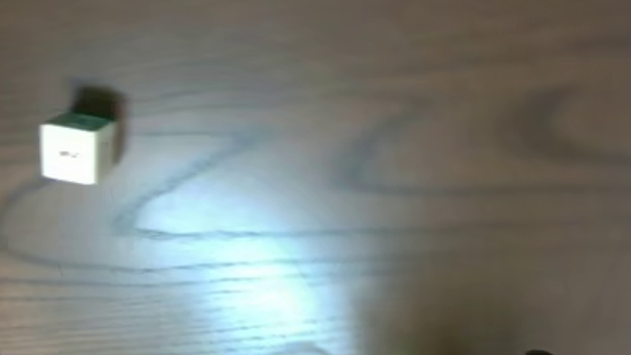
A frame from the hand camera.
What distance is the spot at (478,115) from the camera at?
Roughly 27.7 cm.
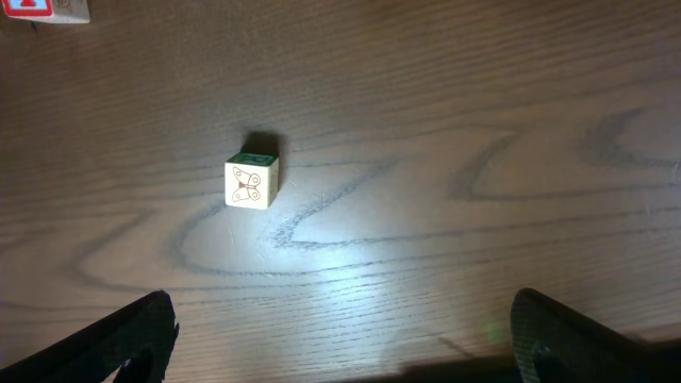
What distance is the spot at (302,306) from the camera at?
Roughly 29.4 cm.
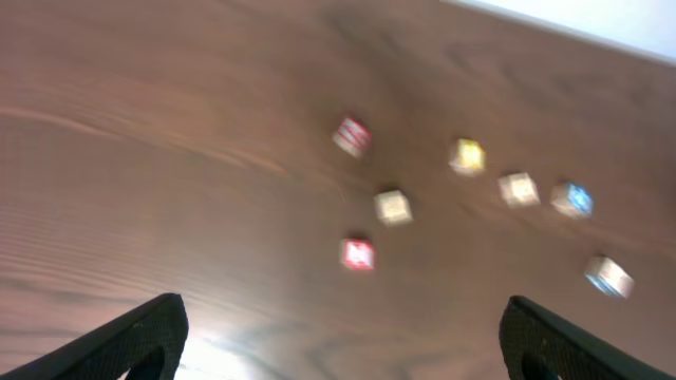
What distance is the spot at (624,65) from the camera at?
Roughly 58.4 cm.
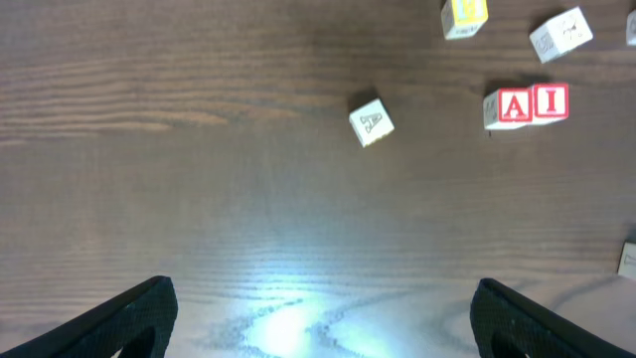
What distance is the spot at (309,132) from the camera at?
Roughly 32.1 cm.
